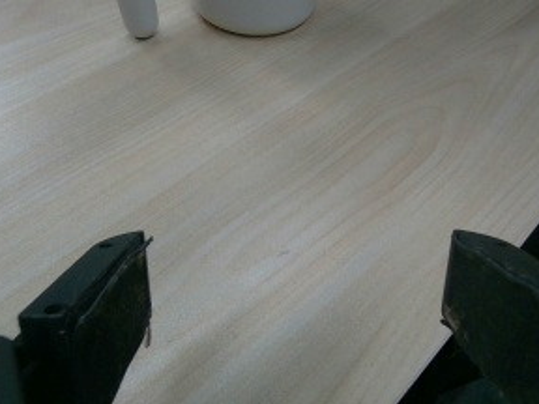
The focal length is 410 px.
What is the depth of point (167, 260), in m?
0.14
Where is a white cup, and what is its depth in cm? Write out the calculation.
Location: (253, 17)
Endpoints: (204, 17), (307, 17)
Span in pixels = 307 − 204 = 103 px
Actual span ≈ 5.5 cm
Distance from the camera = focal length × actual span / span in pixels = 410 × 5.5 / 103 = 21.9 cm
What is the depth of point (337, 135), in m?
0.18
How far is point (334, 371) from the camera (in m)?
0.12
